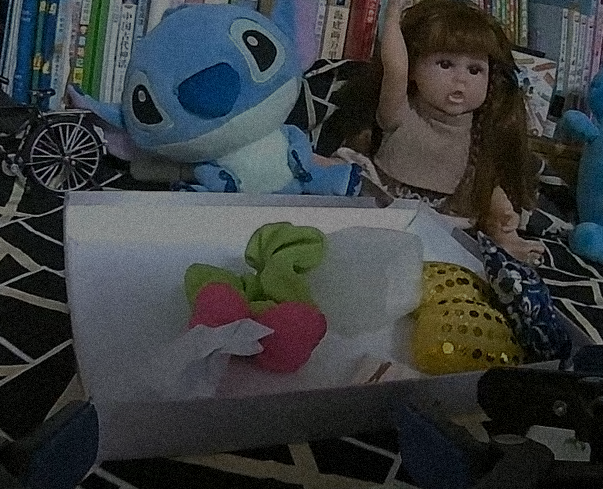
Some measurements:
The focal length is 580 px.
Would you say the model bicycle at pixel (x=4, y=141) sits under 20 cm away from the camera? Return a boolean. false
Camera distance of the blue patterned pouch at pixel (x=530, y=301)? Approximately 32.8 cm.
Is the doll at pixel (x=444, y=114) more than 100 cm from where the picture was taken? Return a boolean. false
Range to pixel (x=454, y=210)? The camera is 54.2 cm from pixel (x=454, y=210).
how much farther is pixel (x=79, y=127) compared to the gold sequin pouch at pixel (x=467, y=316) Pixel (x=79, y=127) sits 14.7 cm further back.
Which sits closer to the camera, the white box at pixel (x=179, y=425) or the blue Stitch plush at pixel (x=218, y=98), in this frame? The nearer one is the white box.
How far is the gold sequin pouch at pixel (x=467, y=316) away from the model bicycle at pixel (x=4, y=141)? My estimate is 39.7 cm.
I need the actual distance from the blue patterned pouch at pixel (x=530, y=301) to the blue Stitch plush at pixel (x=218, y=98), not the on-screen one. ~26.1 cm
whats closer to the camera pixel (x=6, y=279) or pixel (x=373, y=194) Pixel (x=6, y=279), I think.
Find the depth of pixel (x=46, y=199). Approximately 46.2 cm.
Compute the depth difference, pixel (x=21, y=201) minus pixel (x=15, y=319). Just about 15.1 cm.
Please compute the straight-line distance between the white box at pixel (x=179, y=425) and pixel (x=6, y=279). approx 18.1 cm
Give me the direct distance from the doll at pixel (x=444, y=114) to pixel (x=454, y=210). About 9.1 cm.
